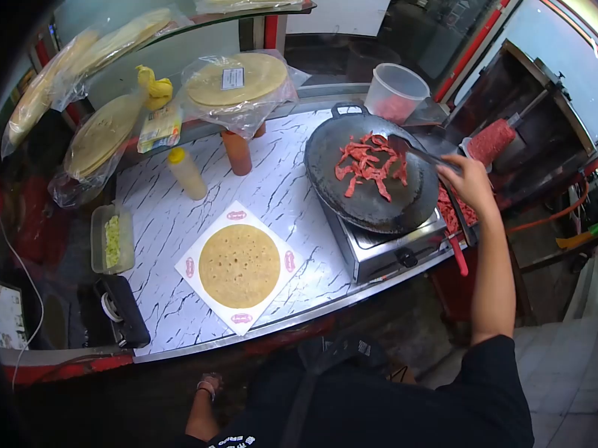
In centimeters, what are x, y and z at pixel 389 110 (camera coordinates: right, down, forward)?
(31.7, -41.9, 71.4)

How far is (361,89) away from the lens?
0.846 metres

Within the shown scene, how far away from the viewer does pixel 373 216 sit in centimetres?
45.6

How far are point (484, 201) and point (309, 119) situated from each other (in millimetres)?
620

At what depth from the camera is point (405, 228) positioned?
1.509 ft

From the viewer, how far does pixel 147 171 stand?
2.074ft

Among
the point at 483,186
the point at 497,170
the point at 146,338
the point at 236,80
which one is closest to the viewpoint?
the point at 483,186

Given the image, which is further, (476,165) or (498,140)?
(498,140)

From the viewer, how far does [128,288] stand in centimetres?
49.8

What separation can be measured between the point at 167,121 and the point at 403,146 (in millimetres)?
498

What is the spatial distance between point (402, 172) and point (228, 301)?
525mm

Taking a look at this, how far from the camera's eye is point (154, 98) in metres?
0.364

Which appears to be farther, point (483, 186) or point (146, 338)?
point (146, 338)

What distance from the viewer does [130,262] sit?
532 millimetres

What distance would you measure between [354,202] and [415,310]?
147.6cm

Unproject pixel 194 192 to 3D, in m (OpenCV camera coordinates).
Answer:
(-0.276, -0.083, 0.559)

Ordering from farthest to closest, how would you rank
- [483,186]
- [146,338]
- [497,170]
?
[497,170] → [146,338] → [483,186]

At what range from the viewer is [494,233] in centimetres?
28.3

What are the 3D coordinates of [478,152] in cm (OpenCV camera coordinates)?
(52.7, -22.4, 50.6)

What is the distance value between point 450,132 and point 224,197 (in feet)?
3.485

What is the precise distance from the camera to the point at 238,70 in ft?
1.366

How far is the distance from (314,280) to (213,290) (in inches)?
10.00

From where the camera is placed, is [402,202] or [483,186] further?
[402,202]
